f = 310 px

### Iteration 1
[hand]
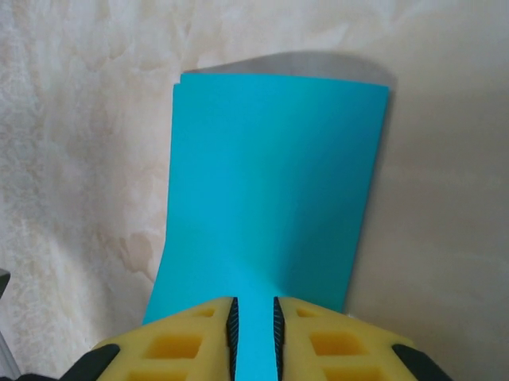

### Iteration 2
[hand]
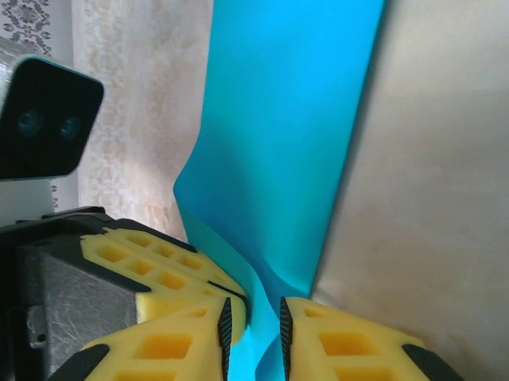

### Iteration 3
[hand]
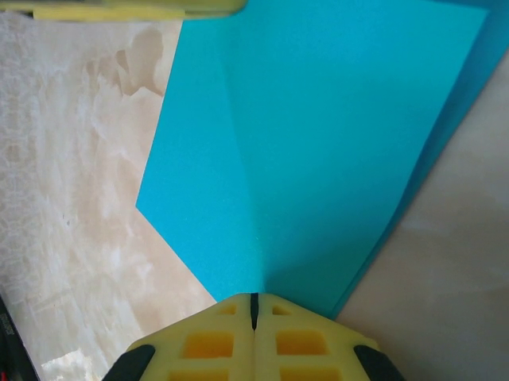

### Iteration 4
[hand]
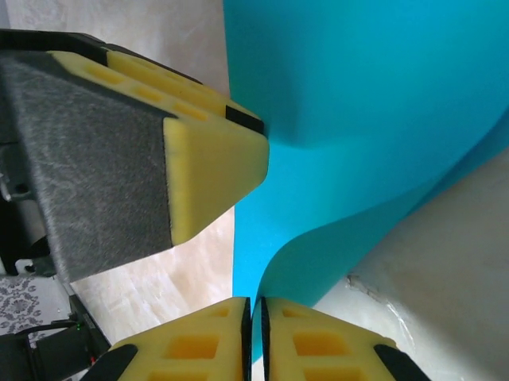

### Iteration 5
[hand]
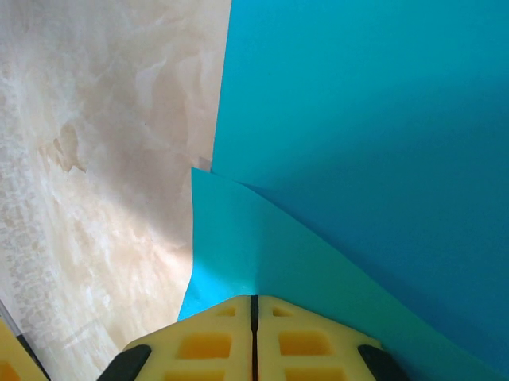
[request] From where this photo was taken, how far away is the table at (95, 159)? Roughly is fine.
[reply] Approx. 15 centimetres
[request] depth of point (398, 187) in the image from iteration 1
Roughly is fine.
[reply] Approx. 8 centimetres
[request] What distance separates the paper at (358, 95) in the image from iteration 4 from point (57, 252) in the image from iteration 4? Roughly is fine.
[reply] Approx. 9 centimetres
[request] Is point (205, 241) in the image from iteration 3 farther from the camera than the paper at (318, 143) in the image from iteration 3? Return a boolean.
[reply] True
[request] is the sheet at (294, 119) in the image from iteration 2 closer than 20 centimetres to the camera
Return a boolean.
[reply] True
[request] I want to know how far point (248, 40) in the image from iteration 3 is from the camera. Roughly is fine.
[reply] Approx. 9 centimetres
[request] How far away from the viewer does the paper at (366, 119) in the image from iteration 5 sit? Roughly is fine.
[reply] Approx. 6 centimetres
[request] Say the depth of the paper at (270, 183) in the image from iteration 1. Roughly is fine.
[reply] Approx. 11 centimetres
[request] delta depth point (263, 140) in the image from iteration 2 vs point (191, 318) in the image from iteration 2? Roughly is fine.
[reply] Approx. 4 centimetres
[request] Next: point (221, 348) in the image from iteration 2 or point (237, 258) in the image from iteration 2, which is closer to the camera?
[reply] Point (221, 348) in the image from iteration 2
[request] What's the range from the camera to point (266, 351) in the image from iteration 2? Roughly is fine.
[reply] Approx. 12 centimetres
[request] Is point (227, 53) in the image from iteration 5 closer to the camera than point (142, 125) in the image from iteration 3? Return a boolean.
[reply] True
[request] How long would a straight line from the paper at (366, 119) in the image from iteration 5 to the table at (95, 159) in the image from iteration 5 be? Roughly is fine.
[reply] Approx. 14 centimetres
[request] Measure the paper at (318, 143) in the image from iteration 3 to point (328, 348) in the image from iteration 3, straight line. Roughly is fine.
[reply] Approx. 5 centimetres
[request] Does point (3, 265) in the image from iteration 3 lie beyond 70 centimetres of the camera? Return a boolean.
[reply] False
